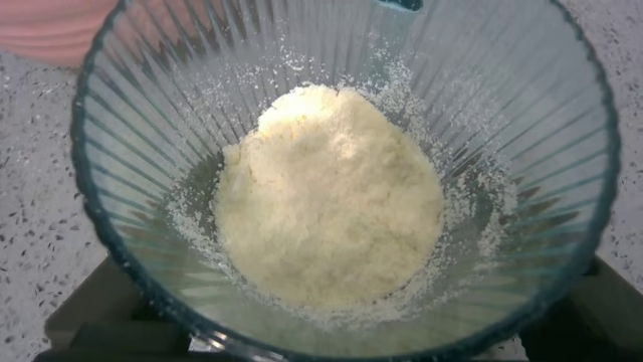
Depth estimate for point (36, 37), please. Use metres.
0.123m
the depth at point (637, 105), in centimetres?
18.2cm
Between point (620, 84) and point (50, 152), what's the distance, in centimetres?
31.5cm
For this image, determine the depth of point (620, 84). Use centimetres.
18.8cm
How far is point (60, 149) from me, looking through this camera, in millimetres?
164mm
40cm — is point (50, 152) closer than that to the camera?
yes
